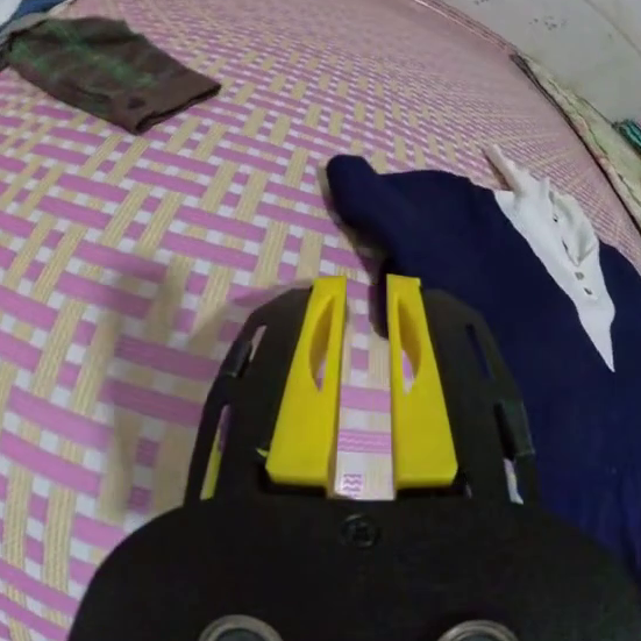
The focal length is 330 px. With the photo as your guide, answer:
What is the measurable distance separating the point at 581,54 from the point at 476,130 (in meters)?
1.655

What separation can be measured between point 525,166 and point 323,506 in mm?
641

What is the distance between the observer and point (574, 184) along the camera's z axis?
1.847ft

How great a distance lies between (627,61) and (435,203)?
84.33 inches

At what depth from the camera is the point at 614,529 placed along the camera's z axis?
7.35 inches

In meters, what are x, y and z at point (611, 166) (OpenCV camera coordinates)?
(0.996, -0.514, 0.750)

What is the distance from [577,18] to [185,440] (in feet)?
7.084

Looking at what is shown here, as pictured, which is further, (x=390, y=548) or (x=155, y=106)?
(x=155, y=106)

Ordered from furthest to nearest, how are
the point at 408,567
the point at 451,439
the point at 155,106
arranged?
the point at 155,106, the point at 451,439, the point at 408,567

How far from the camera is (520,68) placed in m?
1.062

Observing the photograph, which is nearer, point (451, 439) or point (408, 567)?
point (408, 567)

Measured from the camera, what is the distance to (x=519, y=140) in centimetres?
53.8

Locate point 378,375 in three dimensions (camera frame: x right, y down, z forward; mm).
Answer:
(34, 33, 193)

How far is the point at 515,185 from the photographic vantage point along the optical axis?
0.391 metres

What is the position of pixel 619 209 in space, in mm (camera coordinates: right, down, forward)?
(874, -307, 660)

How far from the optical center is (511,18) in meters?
0.979

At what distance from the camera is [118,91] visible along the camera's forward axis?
9.27 inches

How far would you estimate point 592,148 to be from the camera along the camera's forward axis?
0.810 metres

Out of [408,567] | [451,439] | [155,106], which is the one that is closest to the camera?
[408,567]

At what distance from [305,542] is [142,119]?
31.1cm

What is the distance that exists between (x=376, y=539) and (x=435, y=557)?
0.035 feet

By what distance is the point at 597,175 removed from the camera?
0.729 m
